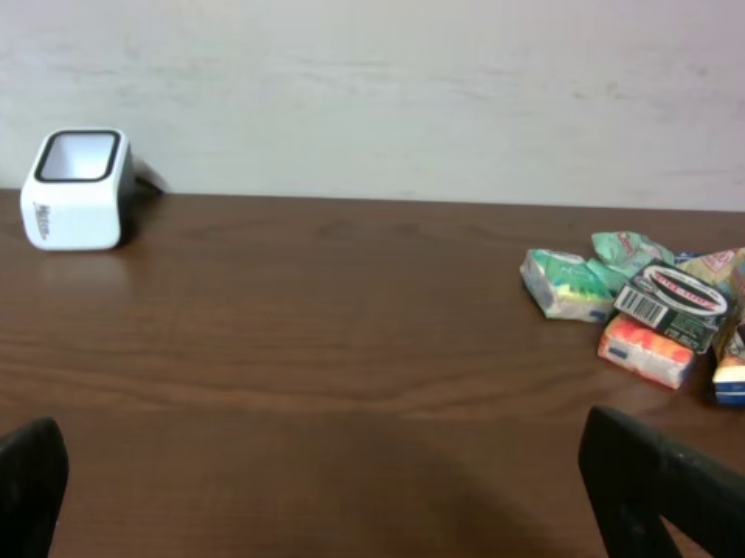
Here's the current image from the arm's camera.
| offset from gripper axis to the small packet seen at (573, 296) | Right: 21 cm / down: 11 cm |
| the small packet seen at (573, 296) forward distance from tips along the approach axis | 29 cm |
